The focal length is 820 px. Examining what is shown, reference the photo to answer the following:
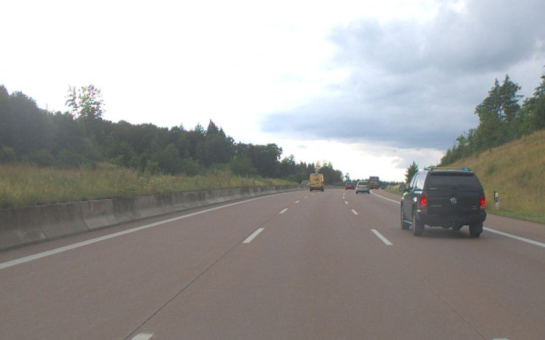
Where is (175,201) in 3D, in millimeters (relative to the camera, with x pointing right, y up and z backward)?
(-4385, -1344, -37550)

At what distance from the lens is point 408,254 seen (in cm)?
1676

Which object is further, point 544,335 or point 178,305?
point 178,305

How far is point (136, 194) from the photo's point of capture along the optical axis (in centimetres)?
3051

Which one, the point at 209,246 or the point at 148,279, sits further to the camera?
the point at 209,246

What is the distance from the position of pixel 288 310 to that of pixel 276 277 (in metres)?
3.14

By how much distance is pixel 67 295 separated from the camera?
1073cm

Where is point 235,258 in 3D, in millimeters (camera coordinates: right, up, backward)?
(-692, -1605, -15613)

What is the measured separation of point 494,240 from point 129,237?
30.7 ft

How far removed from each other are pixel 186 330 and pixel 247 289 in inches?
120

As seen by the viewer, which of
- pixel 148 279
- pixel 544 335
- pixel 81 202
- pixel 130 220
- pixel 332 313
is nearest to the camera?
pixel 544 335

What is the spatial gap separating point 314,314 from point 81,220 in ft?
48.5

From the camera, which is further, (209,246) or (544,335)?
(209,246)

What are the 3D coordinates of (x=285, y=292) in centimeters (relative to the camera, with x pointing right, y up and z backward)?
(18, -158, -1105)

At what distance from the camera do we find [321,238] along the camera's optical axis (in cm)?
2120

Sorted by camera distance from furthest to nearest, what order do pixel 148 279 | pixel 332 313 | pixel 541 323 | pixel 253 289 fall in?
pixel 148 279 → pixel 253 289 → pixel 332 313 → pixel 541 323

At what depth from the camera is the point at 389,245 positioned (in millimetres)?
18940

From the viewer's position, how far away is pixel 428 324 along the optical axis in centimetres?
854

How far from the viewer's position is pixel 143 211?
30570mm

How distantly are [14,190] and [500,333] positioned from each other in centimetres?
1410

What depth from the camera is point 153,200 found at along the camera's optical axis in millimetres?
32858

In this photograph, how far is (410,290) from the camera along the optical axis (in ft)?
36.9

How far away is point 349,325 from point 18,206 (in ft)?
39.7
